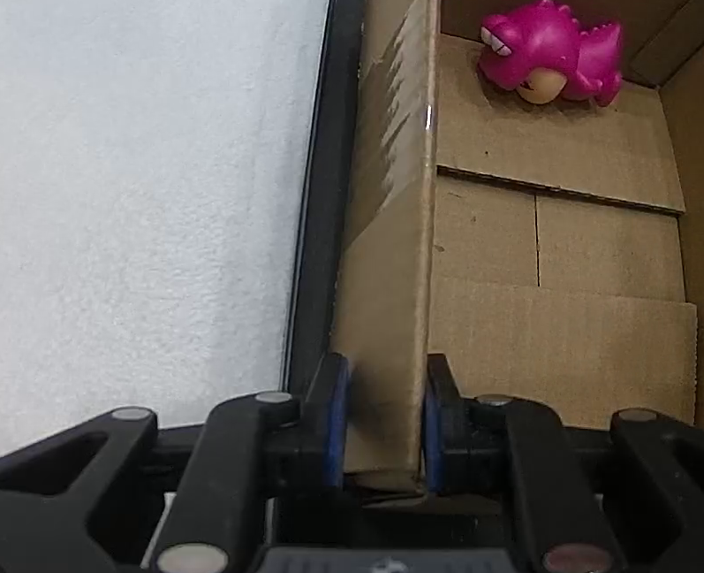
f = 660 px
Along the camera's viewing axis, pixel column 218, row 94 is 25.3 centimetres out.
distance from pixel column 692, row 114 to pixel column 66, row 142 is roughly 26.3 centimetres
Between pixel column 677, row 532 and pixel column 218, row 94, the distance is 23.3 centimetres.
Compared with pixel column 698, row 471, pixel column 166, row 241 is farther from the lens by 14.8 centimetres.
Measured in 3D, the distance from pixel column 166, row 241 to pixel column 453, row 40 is 14.7 centimetres.
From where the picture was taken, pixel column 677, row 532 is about 6.5 centimetres away.
